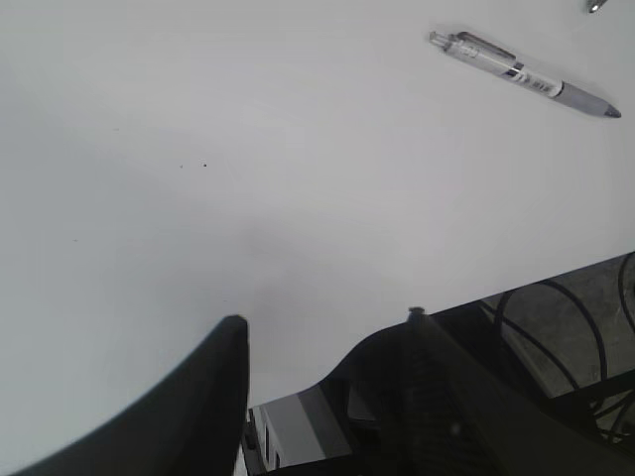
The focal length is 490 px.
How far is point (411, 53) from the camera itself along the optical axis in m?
0.299

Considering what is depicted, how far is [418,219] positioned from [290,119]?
0.105m

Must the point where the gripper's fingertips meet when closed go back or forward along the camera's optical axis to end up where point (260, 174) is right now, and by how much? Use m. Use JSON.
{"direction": "forward", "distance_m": 0.167}

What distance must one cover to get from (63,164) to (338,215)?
0.512ft

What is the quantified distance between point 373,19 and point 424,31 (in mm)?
33

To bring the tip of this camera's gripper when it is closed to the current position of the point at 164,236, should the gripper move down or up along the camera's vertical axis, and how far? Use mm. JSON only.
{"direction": "up", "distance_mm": 23}

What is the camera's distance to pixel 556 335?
1.252m

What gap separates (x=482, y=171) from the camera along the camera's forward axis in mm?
324

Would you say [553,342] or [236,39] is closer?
[236,39]

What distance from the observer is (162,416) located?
76 millimetres

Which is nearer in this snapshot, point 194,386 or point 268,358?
point 194,386

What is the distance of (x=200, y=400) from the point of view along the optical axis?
8.1 cm

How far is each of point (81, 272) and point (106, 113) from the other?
3.46 inches

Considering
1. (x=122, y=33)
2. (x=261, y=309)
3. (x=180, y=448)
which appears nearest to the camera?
(x=180, y=448)

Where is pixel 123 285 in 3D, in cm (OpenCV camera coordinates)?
(-11.0, 3.6, 27.8)

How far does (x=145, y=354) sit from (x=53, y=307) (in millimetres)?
56

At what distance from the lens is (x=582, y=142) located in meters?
0.340

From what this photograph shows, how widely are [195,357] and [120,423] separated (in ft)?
0.074

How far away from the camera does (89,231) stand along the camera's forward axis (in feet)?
0.884

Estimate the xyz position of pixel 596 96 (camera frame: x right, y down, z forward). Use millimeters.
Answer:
(187, -84, 330)

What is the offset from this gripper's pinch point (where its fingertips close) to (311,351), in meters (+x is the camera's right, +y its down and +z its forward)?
(-0.007, 0.051, 0.192)

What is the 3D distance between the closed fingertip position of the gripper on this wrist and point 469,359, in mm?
38

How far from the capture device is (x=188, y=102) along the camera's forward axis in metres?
0.272

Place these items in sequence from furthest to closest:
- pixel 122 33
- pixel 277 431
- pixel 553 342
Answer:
pixel 553 342 → pixel 277 431 → pixel 122 33

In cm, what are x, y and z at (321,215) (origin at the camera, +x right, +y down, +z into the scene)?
(0.3, -0.4, 30.1)

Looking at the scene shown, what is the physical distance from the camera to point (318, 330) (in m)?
0.312

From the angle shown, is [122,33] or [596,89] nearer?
[122,33]
